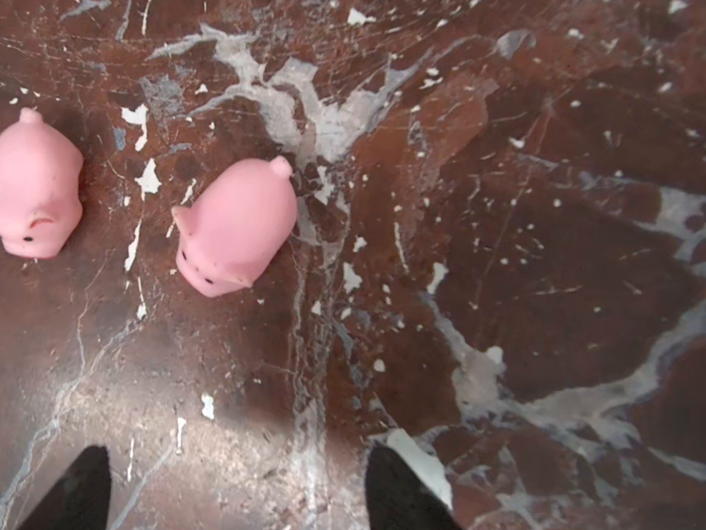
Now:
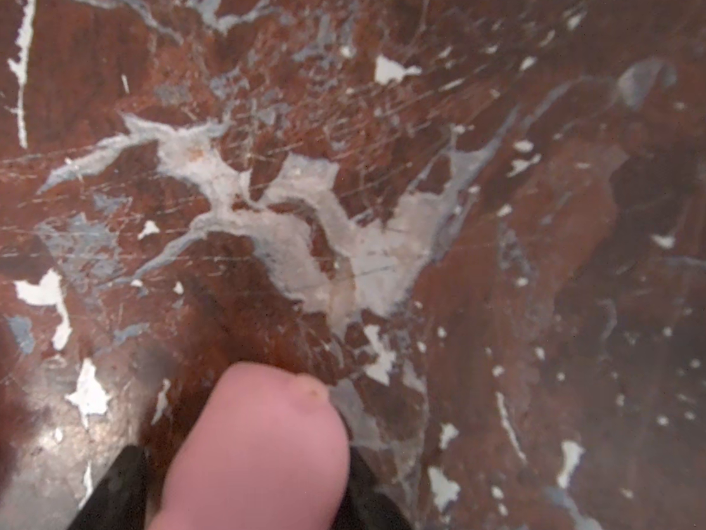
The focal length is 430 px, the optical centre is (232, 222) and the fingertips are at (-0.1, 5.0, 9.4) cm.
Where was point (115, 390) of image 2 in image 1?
[164, 180]
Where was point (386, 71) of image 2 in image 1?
[355, 17]
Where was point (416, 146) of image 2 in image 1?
[366, 62]
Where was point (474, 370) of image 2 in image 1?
[382, 205]
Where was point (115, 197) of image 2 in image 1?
[187, 68]
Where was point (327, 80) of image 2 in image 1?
[319, 18]
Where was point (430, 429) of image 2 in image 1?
[348, 238]
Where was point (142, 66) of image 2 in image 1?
out of view
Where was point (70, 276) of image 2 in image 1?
[153, 109]
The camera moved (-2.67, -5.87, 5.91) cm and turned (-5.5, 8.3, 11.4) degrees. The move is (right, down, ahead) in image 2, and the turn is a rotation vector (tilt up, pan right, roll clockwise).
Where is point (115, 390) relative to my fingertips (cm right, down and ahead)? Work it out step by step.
In image 1: (164, 180)
Lens distortion: small
Without the rotation = (164, 180) rotated by (5.5, -8.3, -11.4) degrees = (86, 157)
Shift in y = 157 - 390 = -233 px
Pixels from centre = 157 - 222 = -65 px
Depth = (focal length * move down - pixels from centre * move ahead) / shift = (430 * (-5.87) - (-65) * 5.91) / (-233) = (-2524.1 - (-384.15)) / (-233) = -2139.95 / (-233) = 9.2 cm
Right of the camera: about -2.5 cm
Down from the camera: about 3.4 cm
From the fingertips = (right, down, depth) - fingertips = (-2.5, 3.4, 9.2) - (-0.1, 5.0, 9.4) = (-2.4, -1.6, -0.2) cm
Between the fingers? maybe
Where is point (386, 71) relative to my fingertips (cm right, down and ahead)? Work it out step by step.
In image 1: (355, 17)
Lens distortion: small
Without the rotation = (355, 17) rotated by (5.5, -8.3, -11.4) degrees = (247, -45)
Shift in x = 247 - 386 = -139 px
Pixels from centre = 247 - 232 = 15 px
Depth = (focal length * move right - pixels from centre * move ahead) / shift = (430 * (-2.67) - 15 * 5.91) / (-139) = (-1148.1 - 88.65) / (-139) = -1236.75 / (-139) = 8.9 cm
Right of the camera: about 3.2 cm
Down from the camera: about -2.9 cm
From the fingertips = (right, down, depth) - fingertips = (3.2, -2.9, 8.9) - (-0.1, 5.0, 9.4) = (3.3, -7.9, -0.5) cm
Between the fingers? no
